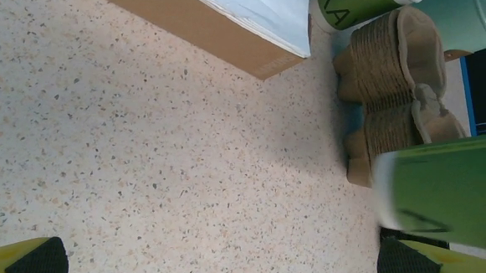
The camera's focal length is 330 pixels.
If two balls were rolled at equal speed straight from the camera, one to the takeout coffee at (x=440, y=191) and one to the brown pulp carrier at (x=394, y=78), which object would be hit later, the brown pulp carrier at (x=394, y=78) or the takeout coffee at (x=440, y=191)? The brown pulp carrier
Could a small leftward step, from the camera's view, help line the gripper up with the brown pulp carrier at (x=394, y=78)? No
From the camera's view, which side of the gripper, right or left, is opposite the side the takeout coffee at (x=440, y=191) is on? Left
Measuring in pixels up from the bottom edge of the photo, is the brown pulp carrier at (x=394, y=78) at a lesser height than the takeout coffee at (x=440, y=191)? No
